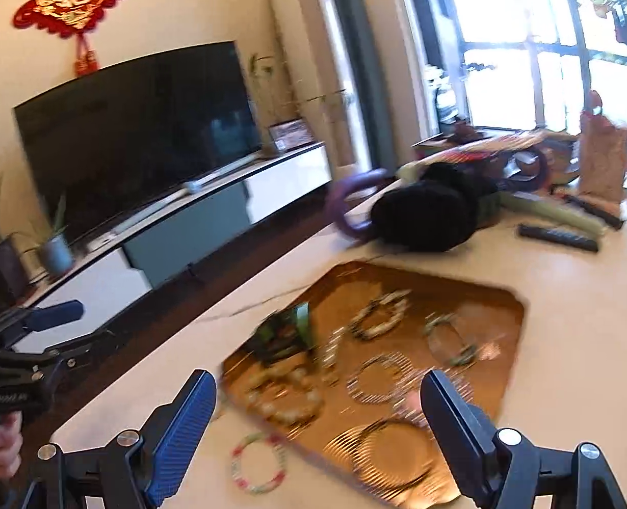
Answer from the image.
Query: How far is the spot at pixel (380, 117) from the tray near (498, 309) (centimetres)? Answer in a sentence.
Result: That's roughly 194.2cm.
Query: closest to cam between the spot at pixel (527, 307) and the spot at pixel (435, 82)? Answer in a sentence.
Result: It looks like the spot at pixel (527, 307) is nearer.
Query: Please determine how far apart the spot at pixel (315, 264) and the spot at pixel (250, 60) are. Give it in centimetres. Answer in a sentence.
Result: I'd say 154.1cm.
